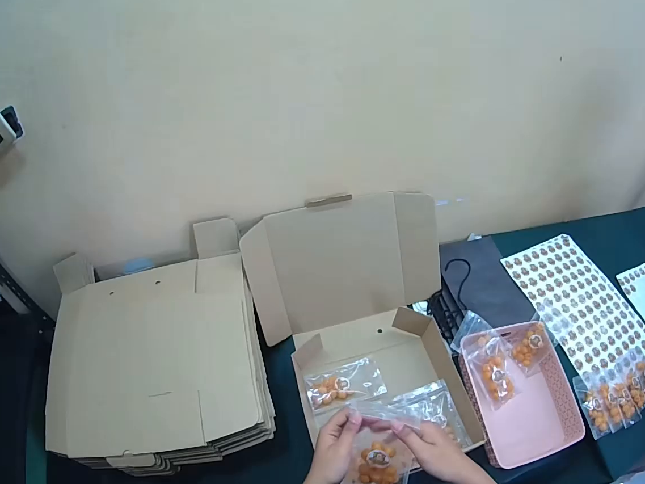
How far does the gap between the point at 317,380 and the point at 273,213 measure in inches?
15.12

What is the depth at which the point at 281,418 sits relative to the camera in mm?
673

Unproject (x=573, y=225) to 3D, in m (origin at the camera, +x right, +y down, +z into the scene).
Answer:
(0.873, -0.074, 0.990)

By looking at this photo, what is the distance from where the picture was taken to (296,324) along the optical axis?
2.770 feet

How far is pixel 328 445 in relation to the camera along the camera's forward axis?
0.395 meters

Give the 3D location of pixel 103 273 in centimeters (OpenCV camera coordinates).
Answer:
(-55.1, 6.6, 74.0)

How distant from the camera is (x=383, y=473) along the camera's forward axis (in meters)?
0.420

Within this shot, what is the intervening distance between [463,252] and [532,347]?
344mm

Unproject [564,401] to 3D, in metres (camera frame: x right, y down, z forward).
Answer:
(0.540, 0.365, 0.590)

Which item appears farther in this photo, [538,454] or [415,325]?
[415,325]

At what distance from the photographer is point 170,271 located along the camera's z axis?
2.290 ft

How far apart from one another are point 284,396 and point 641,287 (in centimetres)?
116.6

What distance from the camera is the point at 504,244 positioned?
94.3cm

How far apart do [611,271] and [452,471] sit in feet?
3.127

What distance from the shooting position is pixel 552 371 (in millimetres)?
640

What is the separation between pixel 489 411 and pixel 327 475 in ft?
1.494

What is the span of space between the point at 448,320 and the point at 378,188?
0.362 metres

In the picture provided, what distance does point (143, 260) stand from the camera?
75.4 cm

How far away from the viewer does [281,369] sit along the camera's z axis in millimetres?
758
